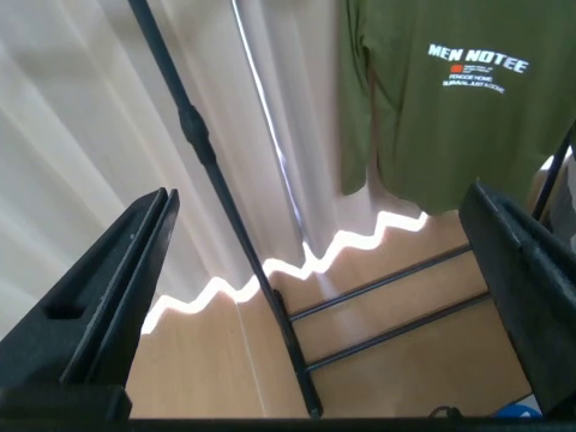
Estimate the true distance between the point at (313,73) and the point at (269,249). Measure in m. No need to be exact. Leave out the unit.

0.6

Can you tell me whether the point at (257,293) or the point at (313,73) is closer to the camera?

point at (313,73)

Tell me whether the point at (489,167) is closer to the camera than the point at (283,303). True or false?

True.

